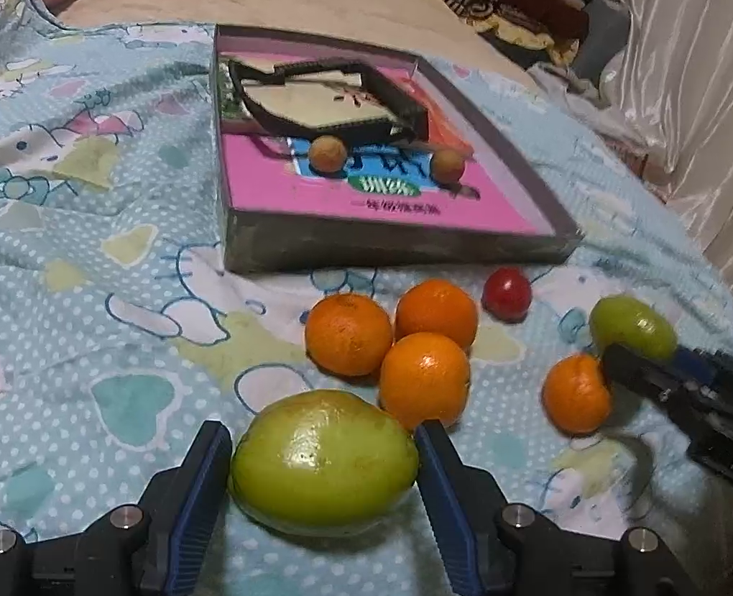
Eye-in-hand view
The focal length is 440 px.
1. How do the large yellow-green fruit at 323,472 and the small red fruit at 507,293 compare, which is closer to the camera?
The large yellow-green fruit, by the look of it.
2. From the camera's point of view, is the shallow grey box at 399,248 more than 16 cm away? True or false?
True.
